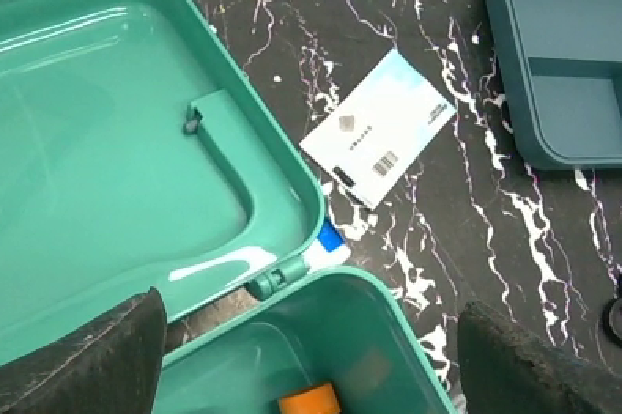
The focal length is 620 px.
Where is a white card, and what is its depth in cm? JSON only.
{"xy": [380, 129], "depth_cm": 38.7}
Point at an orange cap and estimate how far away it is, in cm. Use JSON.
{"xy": [314, 405], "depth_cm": 30.0}
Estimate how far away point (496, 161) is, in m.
0.417
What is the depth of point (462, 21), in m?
0.436
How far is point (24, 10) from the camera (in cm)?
25.8
